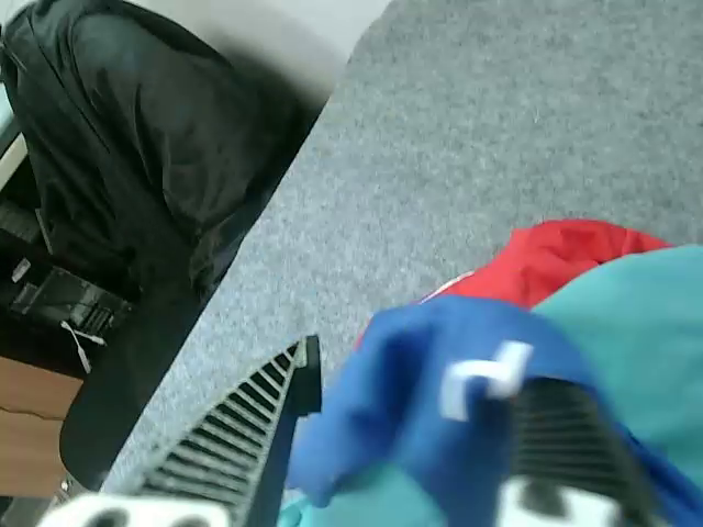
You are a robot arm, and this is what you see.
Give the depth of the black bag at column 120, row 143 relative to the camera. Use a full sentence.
Along the camera's viewing axis, the black bag at column 120, row 143 is 61.6 centimeters out.
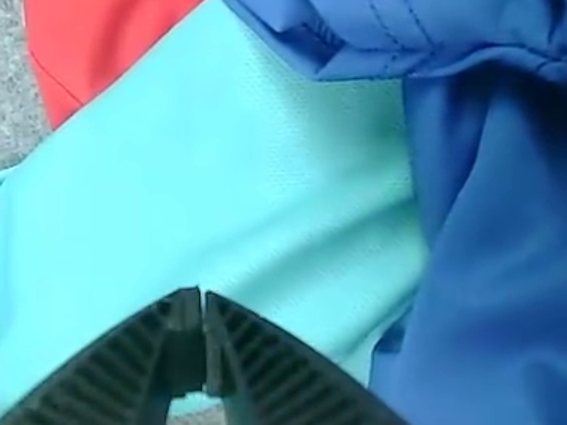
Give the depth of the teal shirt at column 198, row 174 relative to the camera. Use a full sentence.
Along the camera's viewing axis, the teal shirt at column 198, row 174 is 19.0 centimeters out.
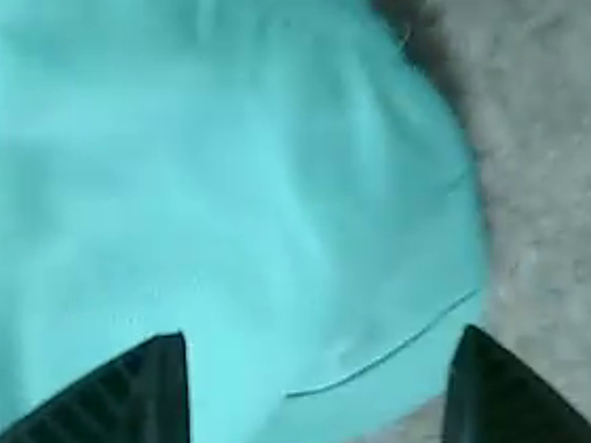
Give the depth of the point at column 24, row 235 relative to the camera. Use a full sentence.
Along the camera's viewing axis, the point at column 24, row 235 is 16.3 centimeters out.
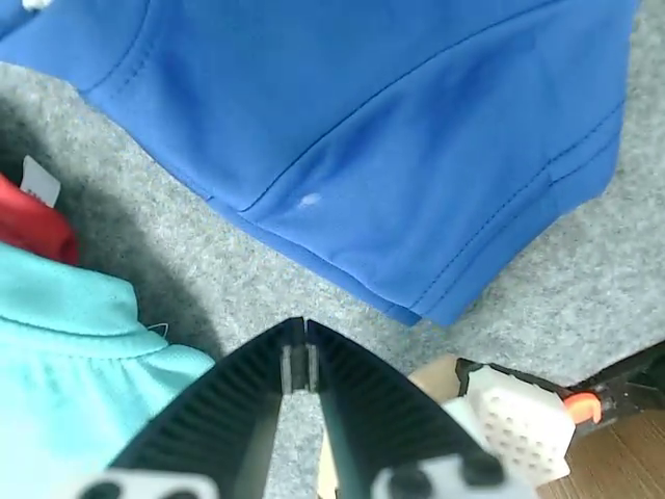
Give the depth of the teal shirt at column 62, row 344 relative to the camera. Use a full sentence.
Along the camera's viewing axis, the teal shirt at column 62, row 344 is 14.2 centimeters out.
